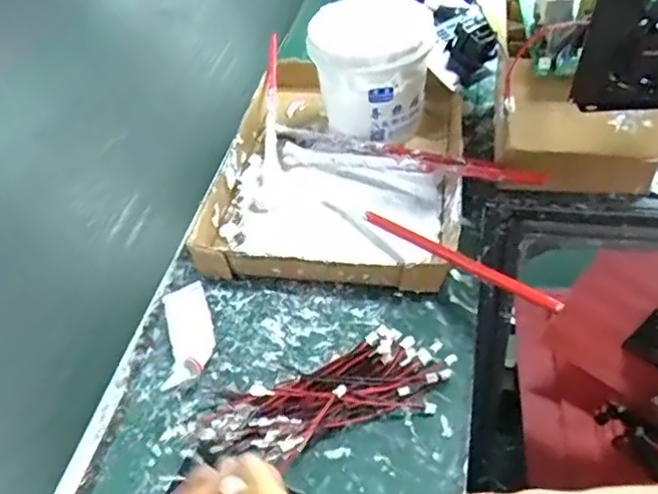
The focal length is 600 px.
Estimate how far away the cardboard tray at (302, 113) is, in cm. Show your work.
Opposite edges: (189, 235), (460, 234)
Real size ≈ 27.9 cm
Size in pixels = √((460 - 189)² + (235 - 234)²) = 271 px
Distance from the camera = focal length × real size / size in pixels = 600 × 27.9 / 271 = 61.8 cm
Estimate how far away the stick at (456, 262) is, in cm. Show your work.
Opposite edges: (364, 216), (562, 310)
Real size ≈ 18.0 cm
Size in pixels = √((562 - 364)² + (310 - 216)²) = 219 px
Distance from the camera = focal length × real size / size in pixels = 600 × 18.0 / 219 = 49.3 cm
